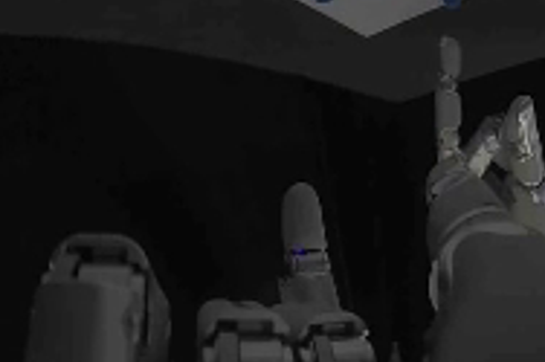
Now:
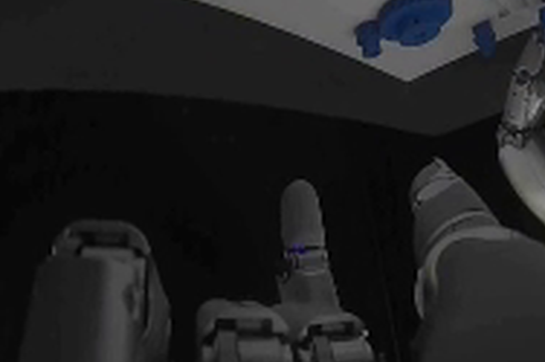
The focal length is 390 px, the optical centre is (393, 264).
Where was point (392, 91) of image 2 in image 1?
[348, 46]
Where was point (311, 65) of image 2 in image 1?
[259, 10]
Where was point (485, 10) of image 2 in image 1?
out of view
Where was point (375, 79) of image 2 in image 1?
[329, 30]
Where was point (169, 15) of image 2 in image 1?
out of view
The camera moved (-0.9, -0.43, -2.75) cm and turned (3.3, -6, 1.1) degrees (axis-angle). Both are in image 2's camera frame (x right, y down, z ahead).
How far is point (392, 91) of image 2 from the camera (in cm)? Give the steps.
Match in image 1: (348, 46)
Lens distortion: too large to triangulate
Depth by eye ≈ 48.4 cm
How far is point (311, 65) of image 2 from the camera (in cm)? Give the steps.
Match in image 1: (259, 10)
Lens distortion: too large to triangulate
Depth by eye ≈ 34.1 cm
